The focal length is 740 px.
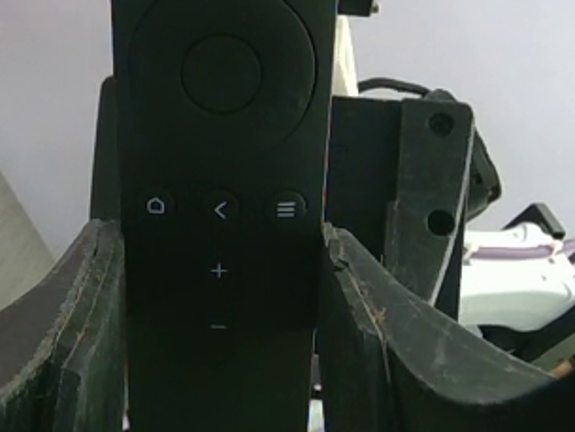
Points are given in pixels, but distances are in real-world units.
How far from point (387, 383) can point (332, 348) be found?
1.45 inches

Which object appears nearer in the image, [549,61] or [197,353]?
[197,353]

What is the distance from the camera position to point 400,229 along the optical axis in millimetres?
213

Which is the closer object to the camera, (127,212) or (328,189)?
(127,212)

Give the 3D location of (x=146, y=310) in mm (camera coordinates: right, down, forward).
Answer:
(-27, 18, 144)

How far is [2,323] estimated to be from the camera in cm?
9.2

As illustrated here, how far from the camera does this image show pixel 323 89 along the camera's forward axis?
12.7 centimetres

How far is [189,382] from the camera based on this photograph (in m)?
0.151

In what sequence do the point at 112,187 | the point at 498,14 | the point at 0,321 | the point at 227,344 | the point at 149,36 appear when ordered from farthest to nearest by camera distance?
the point at 498,14 > the point at 112,187 > the point at 227,344 > the point at 149,36 > the point at 0,321

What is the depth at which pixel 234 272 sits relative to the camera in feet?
0.462

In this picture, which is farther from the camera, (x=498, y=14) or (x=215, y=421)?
(x=498, y=14)

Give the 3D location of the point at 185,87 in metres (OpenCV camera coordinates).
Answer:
(-0.018, -0.022, 0.126)

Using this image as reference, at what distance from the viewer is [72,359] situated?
84mm

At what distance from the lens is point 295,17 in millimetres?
122

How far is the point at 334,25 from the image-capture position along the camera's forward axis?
0.123m

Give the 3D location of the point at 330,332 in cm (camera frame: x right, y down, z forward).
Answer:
(0.7, 1.8, 11.8)

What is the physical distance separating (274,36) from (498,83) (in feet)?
2.384

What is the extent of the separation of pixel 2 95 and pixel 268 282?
0.675 meters

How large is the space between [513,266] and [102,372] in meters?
0.409

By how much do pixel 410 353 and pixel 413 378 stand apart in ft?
0.038

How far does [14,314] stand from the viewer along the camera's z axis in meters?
0.096

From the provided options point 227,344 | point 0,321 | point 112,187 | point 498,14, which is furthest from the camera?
point 498,14

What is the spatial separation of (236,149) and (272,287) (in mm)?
28
